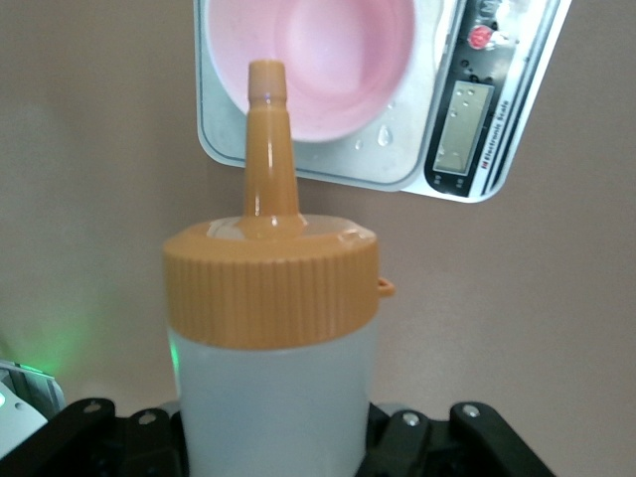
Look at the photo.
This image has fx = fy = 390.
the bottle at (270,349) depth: 8.8 centimetres.
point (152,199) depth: 32.2 centimetres.
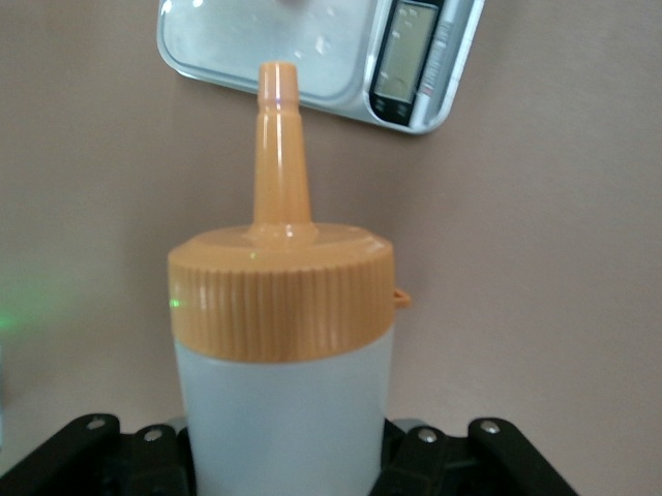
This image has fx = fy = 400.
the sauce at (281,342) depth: 7.7 centimetres.
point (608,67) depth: 23.0 centimetres.
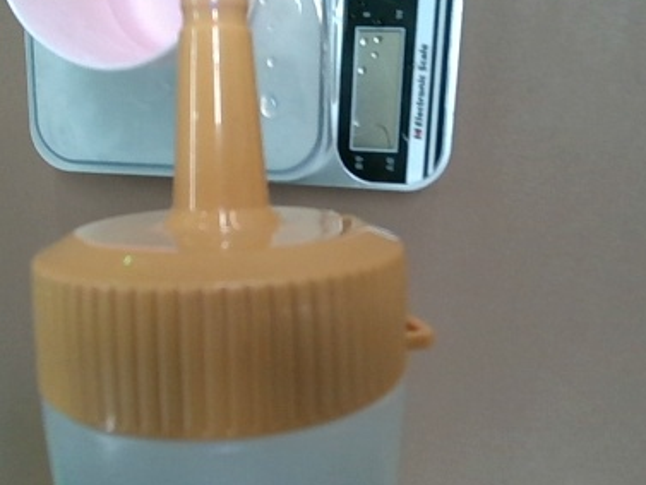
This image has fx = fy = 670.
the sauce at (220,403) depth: 8.5 centimetres.
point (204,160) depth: 9.7 centimetres.
